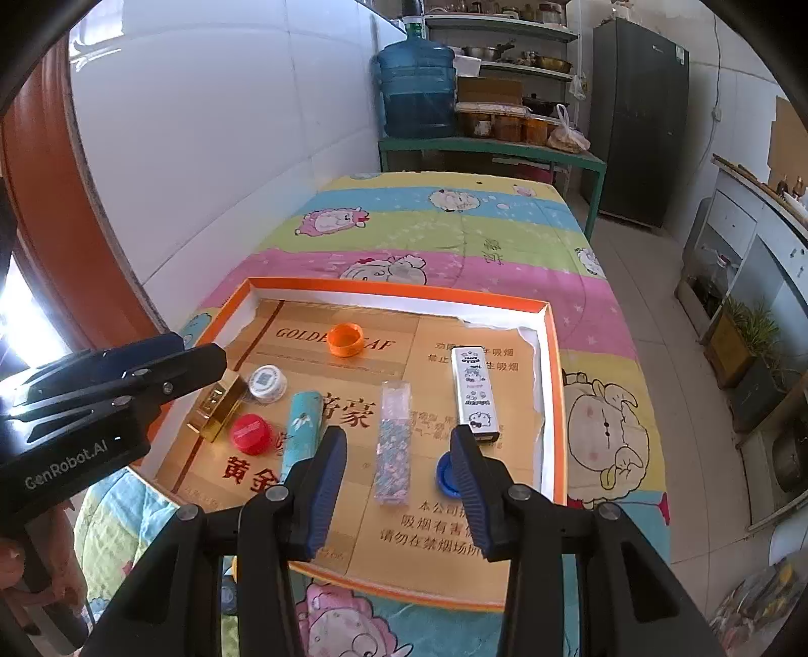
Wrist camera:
- Compared to 1.1 centimetres, is the white lighter at (475, 394) wider? (Y/N)
- Y.
- How much distance lies between the tray at (551, 405) and the white lighter at (475, 394), point to point? Round it.
- About 5 centimetres.
